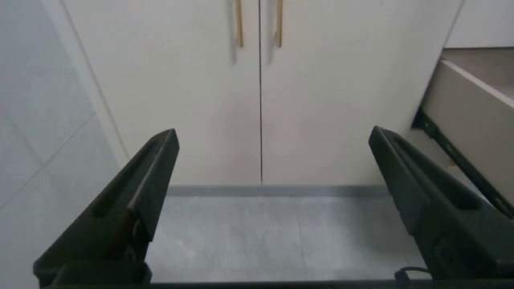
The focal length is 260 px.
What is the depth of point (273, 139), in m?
0.737
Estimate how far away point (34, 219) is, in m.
0.505
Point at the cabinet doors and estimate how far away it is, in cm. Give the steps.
Location: (257, 80)
Edge pixels: (102, 92), (259, 92)
Size in the image = 259 - 102 = 157 px
True size ≈ 39.6 cm
Depth = focal length · true size / size in the image = 260 · 39.6 / 157 = 65.6 cm
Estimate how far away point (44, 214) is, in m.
0.530
